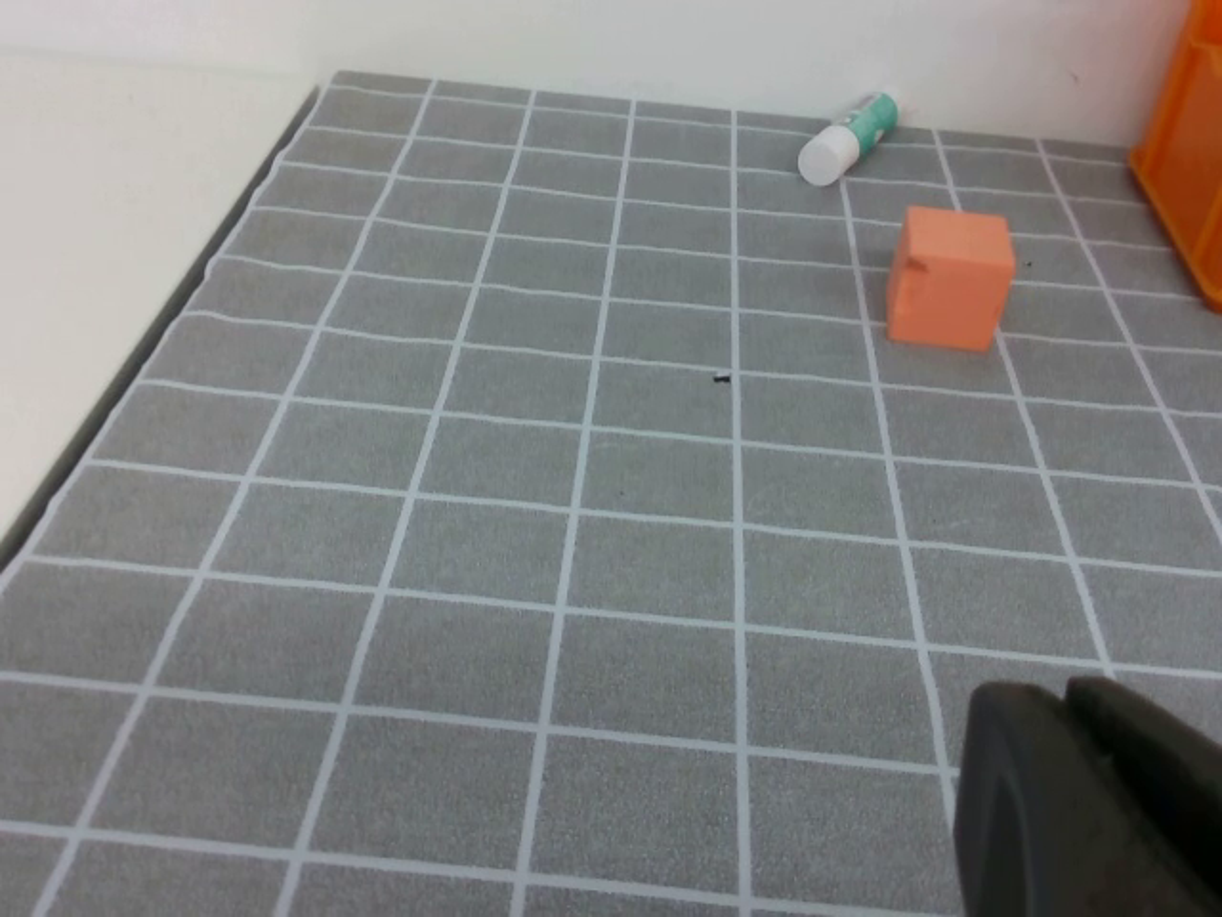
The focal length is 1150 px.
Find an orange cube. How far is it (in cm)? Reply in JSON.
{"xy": [951, 272], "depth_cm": 41.4}
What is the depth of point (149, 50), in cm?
60.1
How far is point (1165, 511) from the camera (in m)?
0.371
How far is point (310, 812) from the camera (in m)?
0.273
